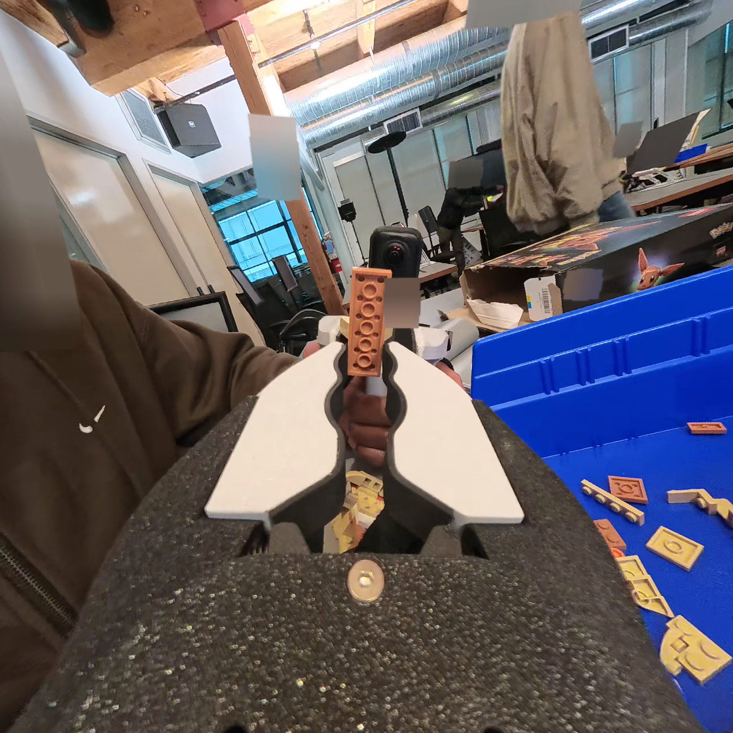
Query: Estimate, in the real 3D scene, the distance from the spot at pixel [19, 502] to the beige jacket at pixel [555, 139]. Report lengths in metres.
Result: 1.239 metres
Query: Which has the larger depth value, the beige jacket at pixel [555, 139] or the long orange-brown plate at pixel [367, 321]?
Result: the beige jacket
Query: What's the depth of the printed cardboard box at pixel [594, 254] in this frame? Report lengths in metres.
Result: 0.419 metres
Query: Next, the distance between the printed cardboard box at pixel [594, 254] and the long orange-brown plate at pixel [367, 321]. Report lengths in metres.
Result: 0.445 metres
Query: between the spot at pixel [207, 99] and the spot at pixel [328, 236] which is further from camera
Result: the spot at pixel [207, 99]
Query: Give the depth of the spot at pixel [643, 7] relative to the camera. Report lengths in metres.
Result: 3.945 metres
